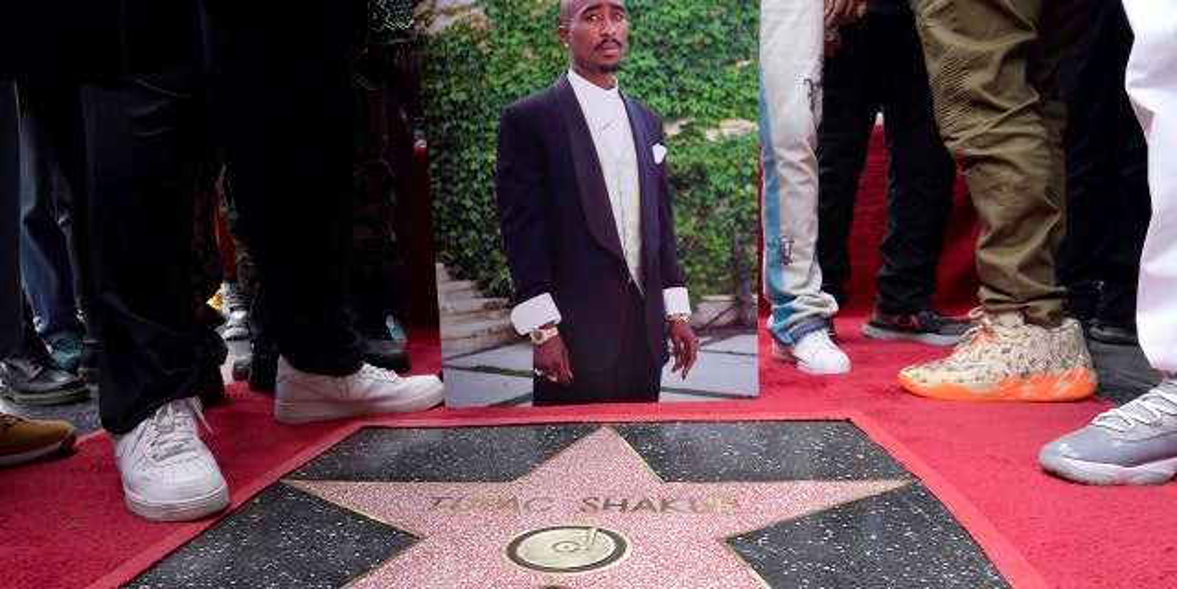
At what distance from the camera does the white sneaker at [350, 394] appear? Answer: 2.05 m
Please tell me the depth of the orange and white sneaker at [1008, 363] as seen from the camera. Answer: 2.03 m
